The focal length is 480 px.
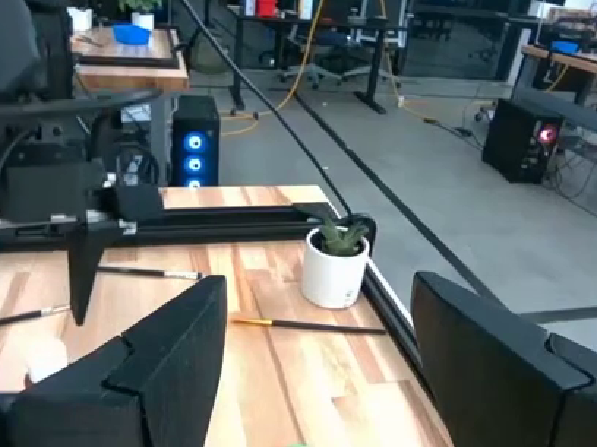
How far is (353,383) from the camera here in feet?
1.569

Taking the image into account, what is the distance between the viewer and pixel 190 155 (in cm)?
228.3

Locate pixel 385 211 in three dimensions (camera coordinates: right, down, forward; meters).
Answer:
(0.495, -0.073, 2.747)

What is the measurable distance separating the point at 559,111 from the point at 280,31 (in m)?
2.755

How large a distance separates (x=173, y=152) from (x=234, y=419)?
1.987 metres

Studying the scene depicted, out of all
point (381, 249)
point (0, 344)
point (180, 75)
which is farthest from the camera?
point (381, 249)

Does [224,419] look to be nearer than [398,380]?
Yes

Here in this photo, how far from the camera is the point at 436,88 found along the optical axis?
520.1 cm

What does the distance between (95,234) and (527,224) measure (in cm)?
288.3

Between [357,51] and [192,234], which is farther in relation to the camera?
[357,51]

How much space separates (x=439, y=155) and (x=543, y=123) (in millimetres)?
742

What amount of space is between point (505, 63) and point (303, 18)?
2.871 m

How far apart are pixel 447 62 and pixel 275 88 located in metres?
1.992

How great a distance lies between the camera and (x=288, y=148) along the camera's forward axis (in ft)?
11.164

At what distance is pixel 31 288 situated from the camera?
542mm

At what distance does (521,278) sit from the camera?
7.513 feet

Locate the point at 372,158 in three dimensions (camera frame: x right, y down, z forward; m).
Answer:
(0.528, -0.471, 3.446)

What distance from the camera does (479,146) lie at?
3956 millimetres

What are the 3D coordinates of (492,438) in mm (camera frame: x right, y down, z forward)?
(31, 34, 77)

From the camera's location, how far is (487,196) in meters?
3.081

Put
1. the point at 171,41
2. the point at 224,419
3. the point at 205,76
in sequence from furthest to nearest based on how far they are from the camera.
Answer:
the point at 205,76
the point at 171,41
the point at 224,419

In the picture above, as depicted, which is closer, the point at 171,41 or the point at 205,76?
the point at 171,41

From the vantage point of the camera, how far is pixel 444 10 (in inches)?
188.76
